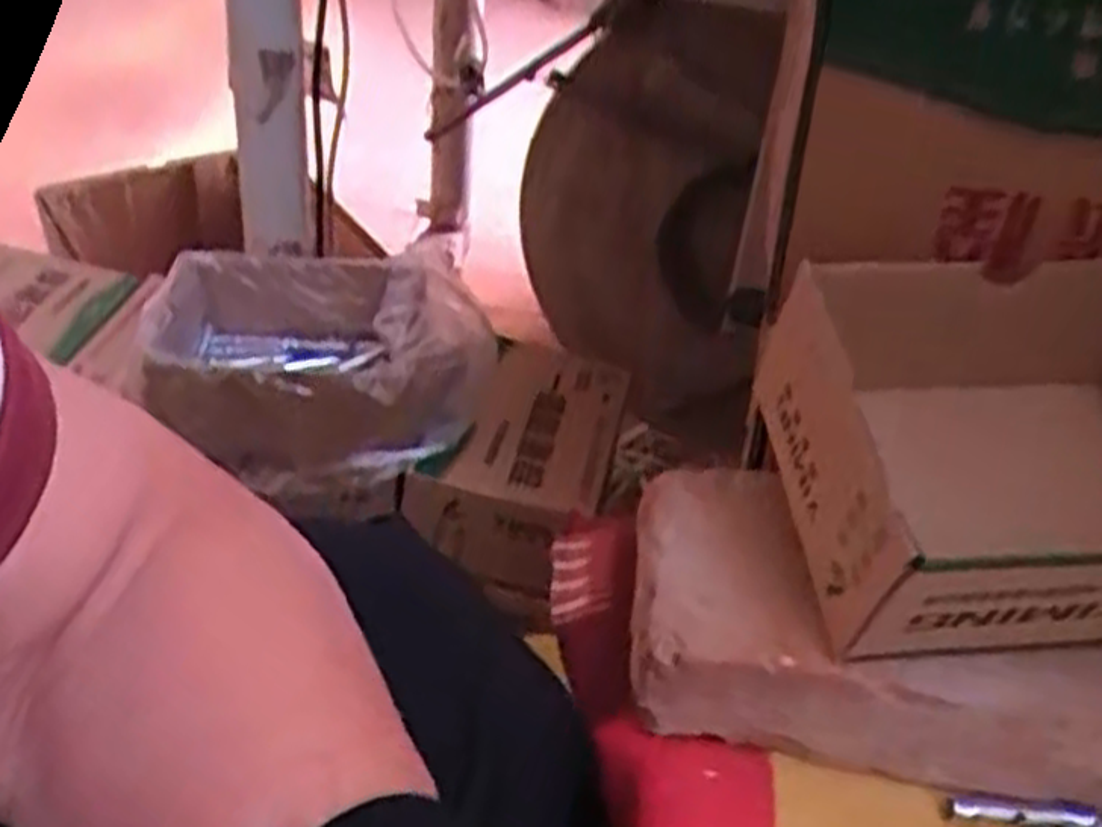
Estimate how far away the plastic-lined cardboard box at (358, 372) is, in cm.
76.1
